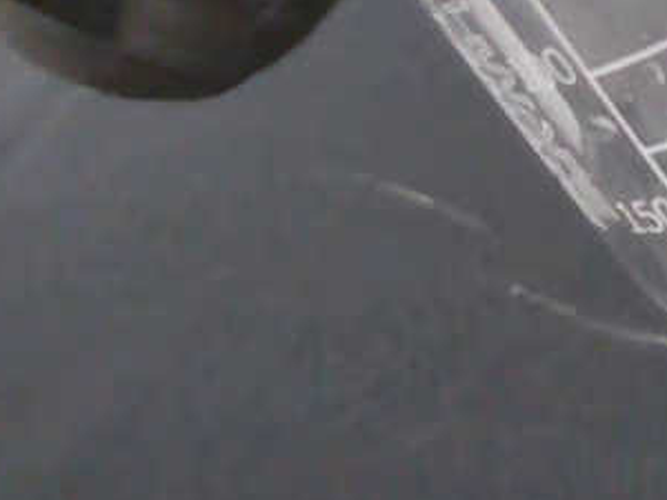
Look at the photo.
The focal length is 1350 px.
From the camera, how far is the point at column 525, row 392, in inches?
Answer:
The depth is 11.6in.
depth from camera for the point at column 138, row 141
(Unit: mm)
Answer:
I'd say 437mm.
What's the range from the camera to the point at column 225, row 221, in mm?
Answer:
It's about 387mm away.
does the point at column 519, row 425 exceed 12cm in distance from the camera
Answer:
yes
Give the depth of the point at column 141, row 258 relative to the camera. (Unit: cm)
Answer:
Close to 38.8cm.
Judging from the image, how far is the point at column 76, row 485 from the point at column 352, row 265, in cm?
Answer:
They're about 8.7cm apart.
